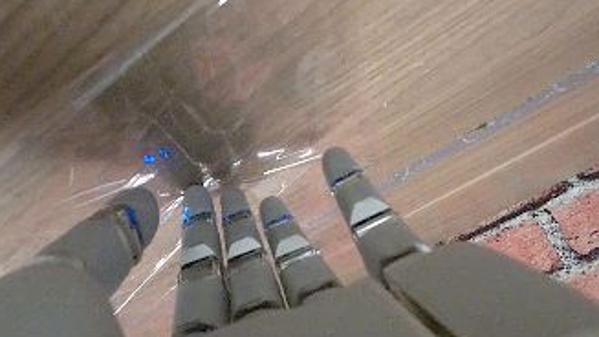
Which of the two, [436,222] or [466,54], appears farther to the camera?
[436,222]

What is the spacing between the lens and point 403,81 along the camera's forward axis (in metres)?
0.205

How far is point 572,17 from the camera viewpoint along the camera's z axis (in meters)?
0.233

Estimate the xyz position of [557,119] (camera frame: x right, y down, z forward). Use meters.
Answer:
(0.180, -0.029, 0.350)

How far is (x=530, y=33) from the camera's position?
0.225 m

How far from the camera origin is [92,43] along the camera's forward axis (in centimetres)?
11.0

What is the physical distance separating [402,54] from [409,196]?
0.581 feet

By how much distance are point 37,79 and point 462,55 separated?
18.1 centimetres

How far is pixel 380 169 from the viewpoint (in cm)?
27.6

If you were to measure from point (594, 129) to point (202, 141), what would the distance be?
1.228 feet

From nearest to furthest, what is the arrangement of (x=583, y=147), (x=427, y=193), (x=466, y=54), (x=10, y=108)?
(x=10, y=108)
(x=466, y=54)
(x=427, y=193)
(x=583, y=147)

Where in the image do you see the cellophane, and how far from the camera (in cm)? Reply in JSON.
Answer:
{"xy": [180, 116], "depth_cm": 14.9}

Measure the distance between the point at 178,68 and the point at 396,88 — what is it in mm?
111

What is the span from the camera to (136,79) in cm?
12.6

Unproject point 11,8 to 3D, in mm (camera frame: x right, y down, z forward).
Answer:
(-70, -37, 91)

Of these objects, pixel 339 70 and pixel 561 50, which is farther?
pixel 561 50

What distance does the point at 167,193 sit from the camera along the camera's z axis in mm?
173

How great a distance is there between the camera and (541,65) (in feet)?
0.852
